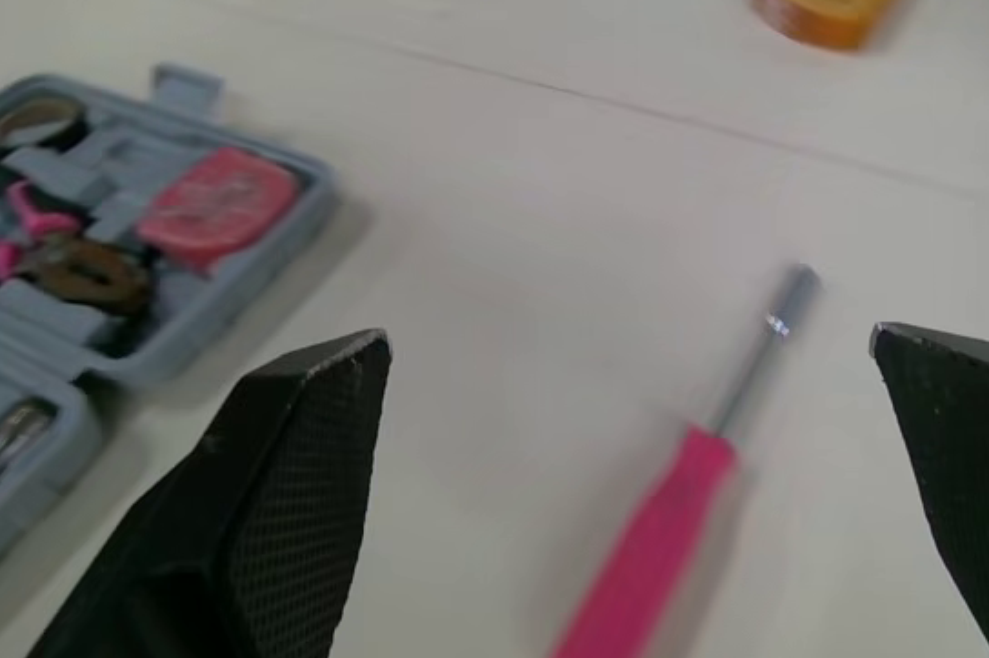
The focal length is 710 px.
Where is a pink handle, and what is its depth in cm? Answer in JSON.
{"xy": [597, 655], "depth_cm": 17.9}
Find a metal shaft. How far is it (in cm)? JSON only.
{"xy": [788, 309], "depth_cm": 26.1}
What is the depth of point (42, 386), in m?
0.236
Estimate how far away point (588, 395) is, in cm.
24.2
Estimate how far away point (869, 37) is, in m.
0.380
